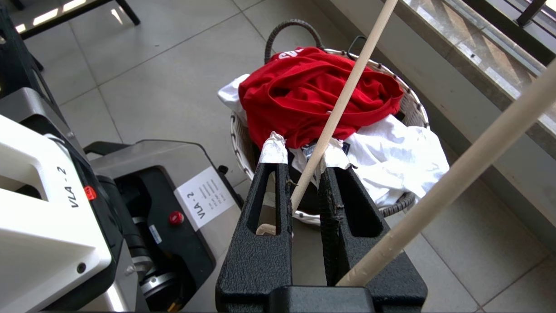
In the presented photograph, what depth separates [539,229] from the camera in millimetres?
738

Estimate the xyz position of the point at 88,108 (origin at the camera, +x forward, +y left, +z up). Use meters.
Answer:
(1.045, 0.678, 0.174)

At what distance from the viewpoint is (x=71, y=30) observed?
3.920 feet

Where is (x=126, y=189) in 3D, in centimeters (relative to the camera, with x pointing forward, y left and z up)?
(67.2, 34.8, -7.5)

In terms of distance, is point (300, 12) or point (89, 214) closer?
point (89, 214)

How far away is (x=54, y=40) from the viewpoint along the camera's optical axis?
1185 millimetres

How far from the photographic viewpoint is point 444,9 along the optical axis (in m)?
0.709

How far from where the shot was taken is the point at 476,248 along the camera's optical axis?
0.766 m

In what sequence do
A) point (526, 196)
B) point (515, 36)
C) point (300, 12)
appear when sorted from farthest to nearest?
point (300, 12), point (526, 196), point (515, 36)

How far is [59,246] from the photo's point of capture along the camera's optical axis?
11.25 inches

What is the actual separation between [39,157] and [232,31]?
0.914 m

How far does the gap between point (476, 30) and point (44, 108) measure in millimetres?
871

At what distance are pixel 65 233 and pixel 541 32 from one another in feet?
2.860

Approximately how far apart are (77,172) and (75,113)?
810 mm

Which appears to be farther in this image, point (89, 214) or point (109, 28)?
point (109, 28)

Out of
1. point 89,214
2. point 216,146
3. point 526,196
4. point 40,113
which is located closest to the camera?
point 89,214

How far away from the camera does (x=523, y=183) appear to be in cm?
71.2

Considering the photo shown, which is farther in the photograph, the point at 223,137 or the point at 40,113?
the point at 223,137

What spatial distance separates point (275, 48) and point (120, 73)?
584 mm

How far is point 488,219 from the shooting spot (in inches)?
31.00

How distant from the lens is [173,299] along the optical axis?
643 mm

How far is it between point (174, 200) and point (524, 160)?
2.589ft

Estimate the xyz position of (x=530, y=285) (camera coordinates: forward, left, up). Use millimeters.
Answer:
(720, -619, -315)
